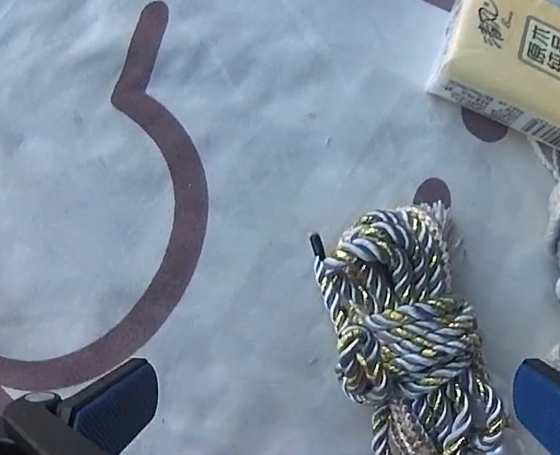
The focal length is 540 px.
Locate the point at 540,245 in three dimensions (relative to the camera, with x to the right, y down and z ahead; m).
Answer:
(0.101, 0.007, 0.193)

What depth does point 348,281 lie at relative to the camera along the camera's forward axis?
0.156 m

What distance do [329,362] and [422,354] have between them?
0.123ft

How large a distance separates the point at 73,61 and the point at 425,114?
133 mm

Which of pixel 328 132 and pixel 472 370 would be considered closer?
pixel 472 370

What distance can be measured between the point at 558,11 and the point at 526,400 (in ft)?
0.504

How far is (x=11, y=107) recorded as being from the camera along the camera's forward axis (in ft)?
0.581

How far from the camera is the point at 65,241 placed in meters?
0.173

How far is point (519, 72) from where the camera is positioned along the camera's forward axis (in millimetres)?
175

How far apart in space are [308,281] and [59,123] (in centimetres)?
10.4

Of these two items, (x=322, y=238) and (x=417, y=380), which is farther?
(x=322, y=238)

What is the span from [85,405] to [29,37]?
147 millimetres

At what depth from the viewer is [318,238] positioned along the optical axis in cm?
18.1

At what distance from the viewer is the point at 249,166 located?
0.604 feet

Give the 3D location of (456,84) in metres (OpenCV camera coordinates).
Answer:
(0.063, -0.052, 0.182)

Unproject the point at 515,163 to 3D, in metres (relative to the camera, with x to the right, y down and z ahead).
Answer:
(0.092, -0.026, 0.197)

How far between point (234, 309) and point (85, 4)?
0.421ft

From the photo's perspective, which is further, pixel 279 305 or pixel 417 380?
pixel 279 305

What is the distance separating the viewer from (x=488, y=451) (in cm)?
15.6

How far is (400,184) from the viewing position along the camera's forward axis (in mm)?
190

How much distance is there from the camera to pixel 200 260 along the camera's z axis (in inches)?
7.00
